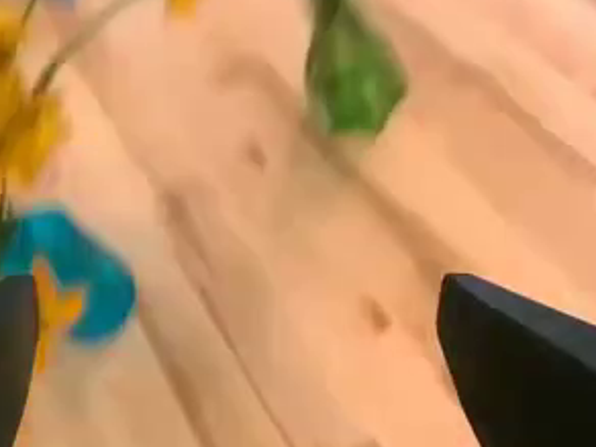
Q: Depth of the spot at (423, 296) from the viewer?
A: Roughly 0.395 meters.
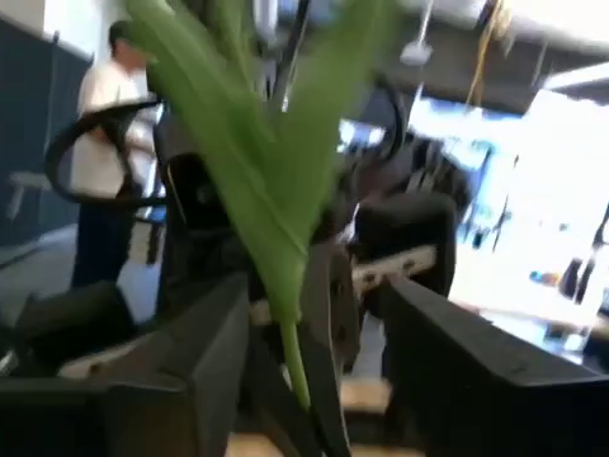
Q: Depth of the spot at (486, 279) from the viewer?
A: Roughly 1.825 meters.
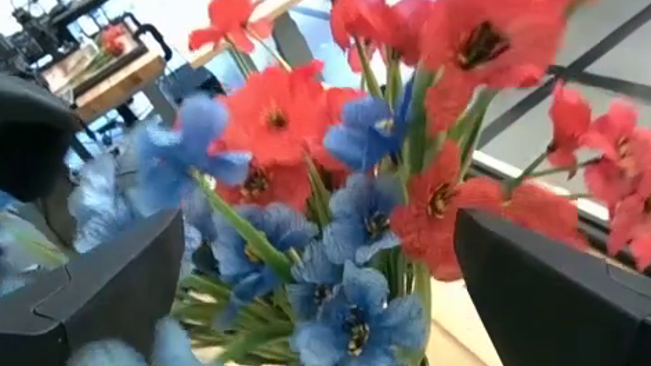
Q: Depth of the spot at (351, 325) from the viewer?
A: Roughly 0.131 meters.
